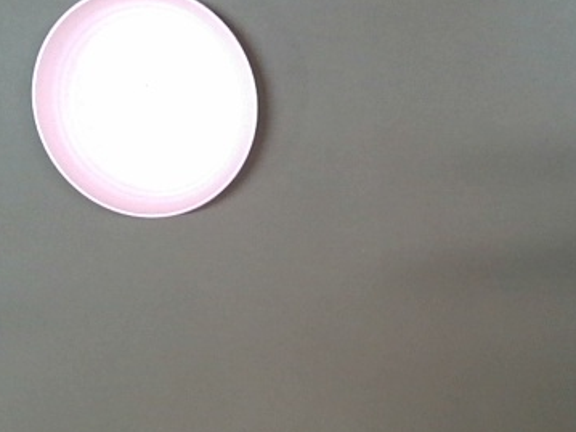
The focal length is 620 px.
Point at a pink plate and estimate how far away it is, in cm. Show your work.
Position in the image: (145, 95)
Edge pixels: (32, 100), (255, 100)
Size in pixels = 255 - 32 = 223 px
Real size ≈ 19.6 cm
Distance from the camera = focal length × real size / size in pixels = 620 × 19.6 / 223 = 54.5 cm
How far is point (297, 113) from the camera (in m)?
0.562
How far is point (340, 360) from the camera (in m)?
0.619
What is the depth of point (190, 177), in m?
0.568
